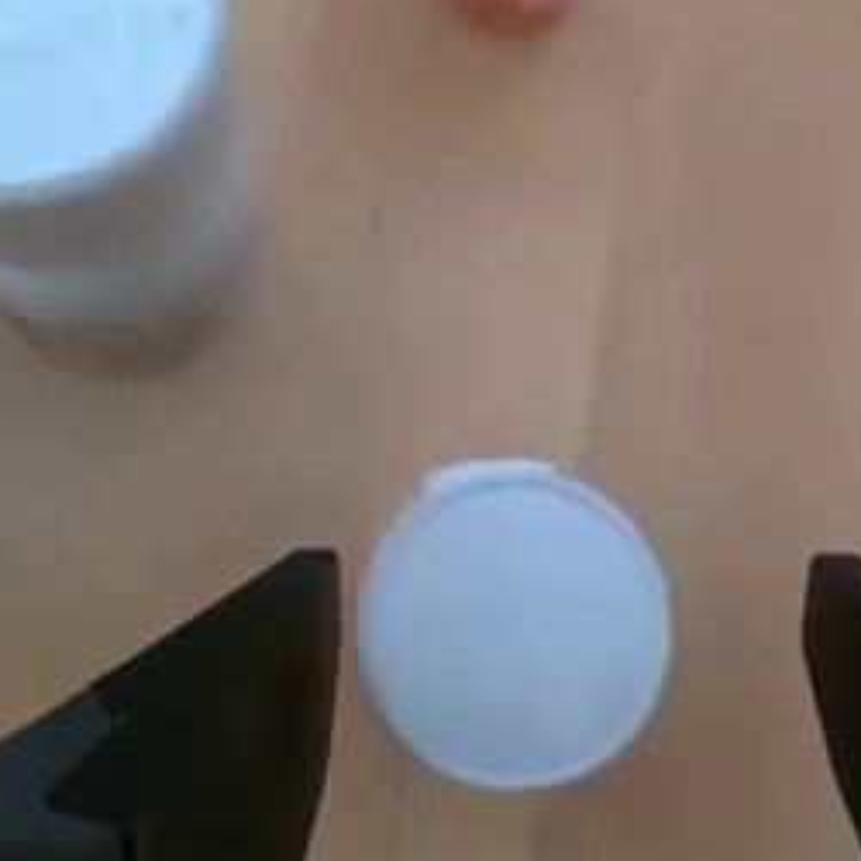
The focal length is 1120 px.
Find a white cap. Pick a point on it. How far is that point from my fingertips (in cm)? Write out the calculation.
Where the fingertips would meet: pixel (574, 632), depth ~ 10.9 cm
White cap: pixel (511, 590), depth ~ 8.2 cm
Forward = object depth - fingertip depth = 8.2 - 10.9 = -2.7 cm
Right of the fingertips ~ -0.7 cm
Down from the fingertips ~ -0.8 cm
Distance = sqrt(forward**2 + right**2 + down**2) = sqrt((-2.7)**2 + (-0.7)**2 + (-0.8)**2) = 2.9 cm
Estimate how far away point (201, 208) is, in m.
0.099
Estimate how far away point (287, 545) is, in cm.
14.5
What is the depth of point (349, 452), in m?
0.148
